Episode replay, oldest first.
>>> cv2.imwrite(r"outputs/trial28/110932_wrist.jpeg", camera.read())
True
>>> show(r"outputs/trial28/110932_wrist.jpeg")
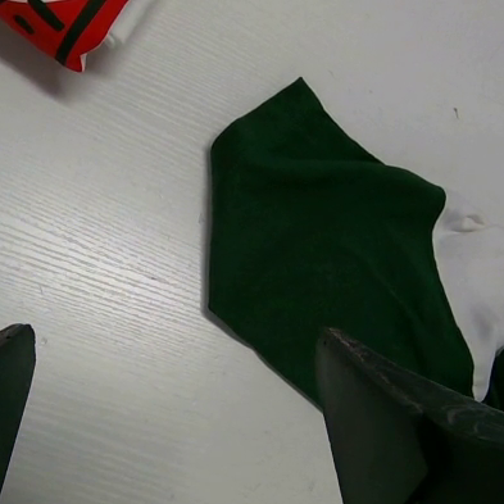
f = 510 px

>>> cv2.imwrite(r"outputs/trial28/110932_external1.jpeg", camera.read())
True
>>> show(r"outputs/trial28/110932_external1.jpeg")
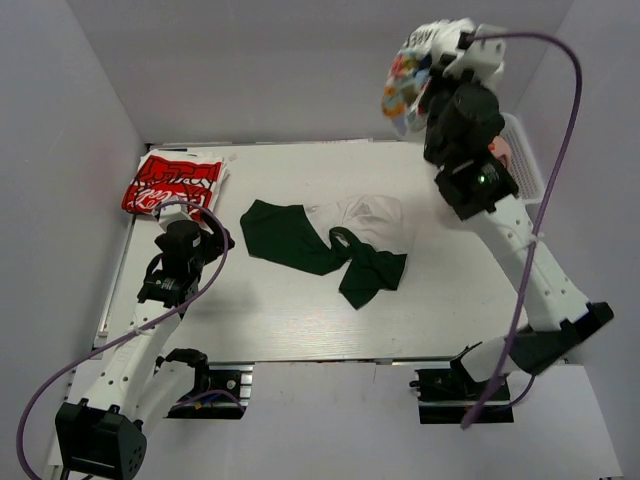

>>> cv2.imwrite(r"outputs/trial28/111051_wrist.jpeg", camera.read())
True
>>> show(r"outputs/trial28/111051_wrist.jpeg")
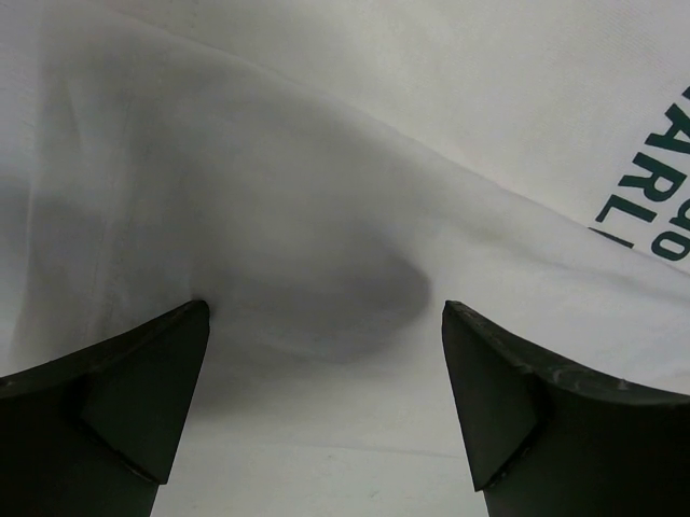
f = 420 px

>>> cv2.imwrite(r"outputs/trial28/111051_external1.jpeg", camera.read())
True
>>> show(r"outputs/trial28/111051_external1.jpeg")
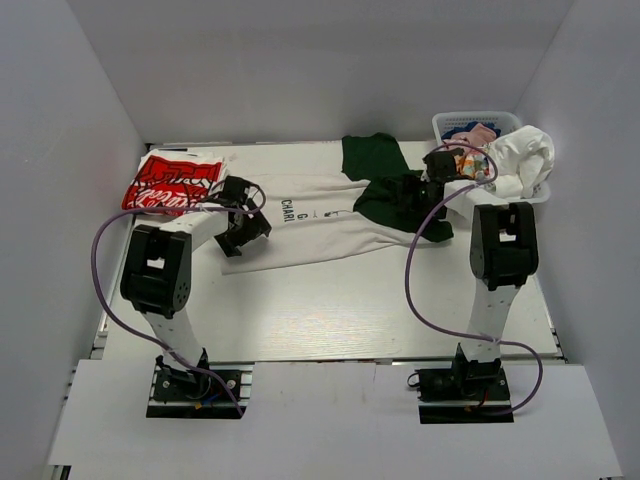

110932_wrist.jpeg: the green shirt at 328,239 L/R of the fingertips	Right.
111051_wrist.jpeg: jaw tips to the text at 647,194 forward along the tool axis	4.4 cm.
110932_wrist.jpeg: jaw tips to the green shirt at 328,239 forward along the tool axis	16.8 cm.
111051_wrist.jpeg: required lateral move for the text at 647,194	Right.
